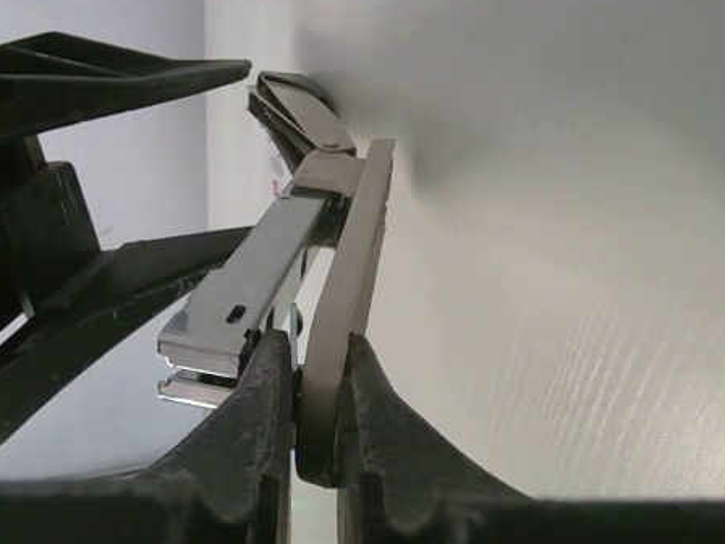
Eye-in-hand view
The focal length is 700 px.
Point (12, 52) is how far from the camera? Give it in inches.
approximately 8.6 inches
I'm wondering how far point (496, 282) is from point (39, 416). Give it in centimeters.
approximately 87.0 centimeters
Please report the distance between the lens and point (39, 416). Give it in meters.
approximately 0.914 meters
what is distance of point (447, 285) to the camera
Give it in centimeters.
approximately 23.9 centimeters
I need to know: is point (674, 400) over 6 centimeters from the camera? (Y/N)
Y
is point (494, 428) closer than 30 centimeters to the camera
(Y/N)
Y
